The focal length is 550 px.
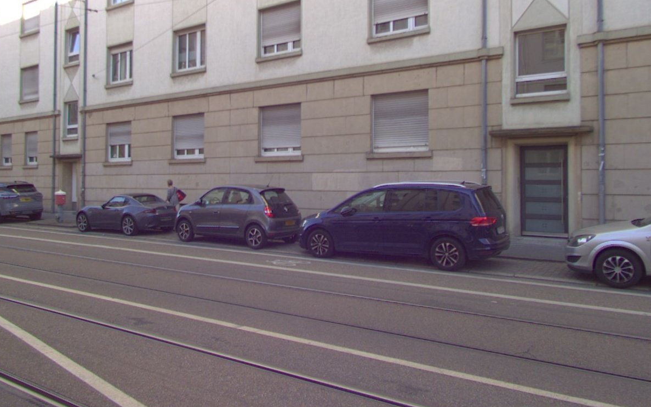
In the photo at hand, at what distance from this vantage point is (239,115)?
18354 mm

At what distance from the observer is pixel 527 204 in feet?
46.9

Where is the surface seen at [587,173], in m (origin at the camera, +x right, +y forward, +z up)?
(5.83, 13.18, 0.69)

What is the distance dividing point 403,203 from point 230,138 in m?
8.91

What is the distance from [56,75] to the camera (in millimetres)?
24104

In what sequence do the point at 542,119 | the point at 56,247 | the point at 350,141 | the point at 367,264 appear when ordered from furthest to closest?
1. the point at 350,141
2. the point at 542,119
3. the point at 56,247
4. the point at 367,264

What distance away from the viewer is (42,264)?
380 inches

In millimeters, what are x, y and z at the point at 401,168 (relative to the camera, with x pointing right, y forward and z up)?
(2046, 15404, 943)

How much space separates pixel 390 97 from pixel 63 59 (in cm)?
1658

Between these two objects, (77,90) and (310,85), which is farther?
(77,90)

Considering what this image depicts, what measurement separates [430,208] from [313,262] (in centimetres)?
254

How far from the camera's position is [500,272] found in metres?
10.6

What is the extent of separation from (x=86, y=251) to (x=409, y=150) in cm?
886

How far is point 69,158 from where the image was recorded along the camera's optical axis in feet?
75.3

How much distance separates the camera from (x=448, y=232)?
1062 centimetres

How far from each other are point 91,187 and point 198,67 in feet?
24.9

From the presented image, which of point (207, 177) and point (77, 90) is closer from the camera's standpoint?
point (207, 177)

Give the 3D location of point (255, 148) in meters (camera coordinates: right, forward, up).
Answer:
(-2.34, 18.01, 1.77)

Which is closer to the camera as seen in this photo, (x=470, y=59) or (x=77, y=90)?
(x=470, y=59)

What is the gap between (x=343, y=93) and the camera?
16269mm

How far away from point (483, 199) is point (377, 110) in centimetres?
593

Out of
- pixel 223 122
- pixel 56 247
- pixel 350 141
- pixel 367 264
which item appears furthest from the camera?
pixel 223 122

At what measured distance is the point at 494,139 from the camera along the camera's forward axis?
557 inches
